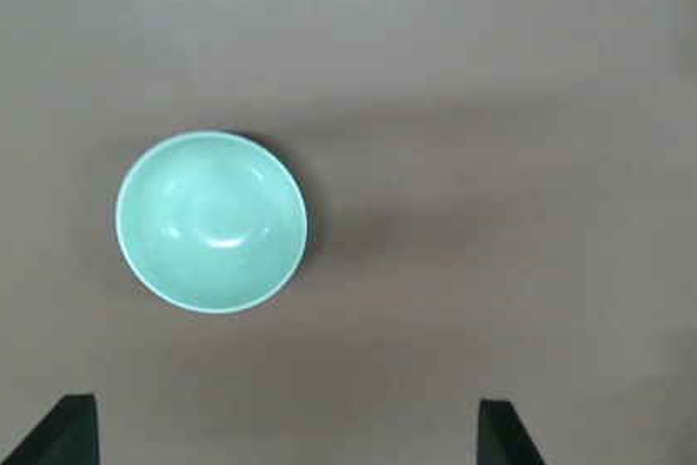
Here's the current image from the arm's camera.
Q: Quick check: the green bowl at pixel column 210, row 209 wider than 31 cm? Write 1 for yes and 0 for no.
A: 0
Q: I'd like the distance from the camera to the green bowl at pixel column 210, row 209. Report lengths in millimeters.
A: 501 mm
